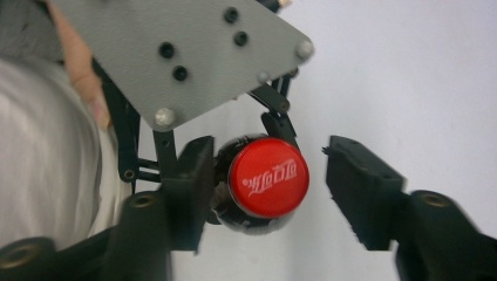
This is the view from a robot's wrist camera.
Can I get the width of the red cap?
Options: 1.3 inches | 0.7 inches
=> 1.3 inches
